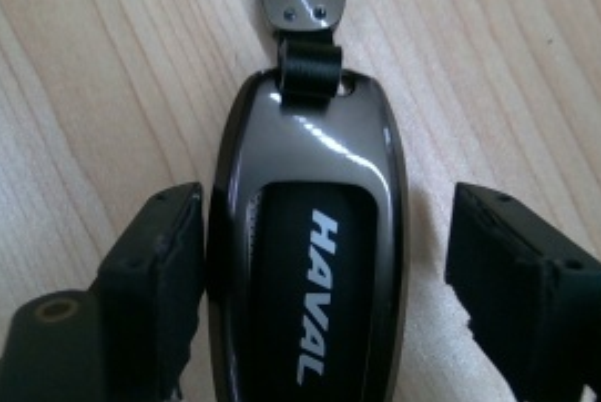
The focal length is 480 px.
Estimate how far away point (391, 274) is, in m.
0.095
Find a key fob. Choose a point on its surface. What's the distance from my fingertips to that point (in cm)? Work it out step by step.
Where the fingertips would meet: pixel (323, 227), depth: about 11.2 cm
Key fob: pixel (307, 223), depth: about 8.5 cm
Ahead = object depth - fingertip depth = 8.5 - 11.2 = -2.7 cm
Right of the fingertips: about -0.5 cm
Down from the fingertips: about -0.3 cm
Total distance = sqrt(ahead^2 + right^2 + down^2) = sqrt((-2.7)^2 + (-0.5)^2 + (-0.3)^2) = 2.8 cm
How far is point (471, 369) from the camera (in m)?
0.115
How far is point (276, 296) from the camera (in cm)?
8.6
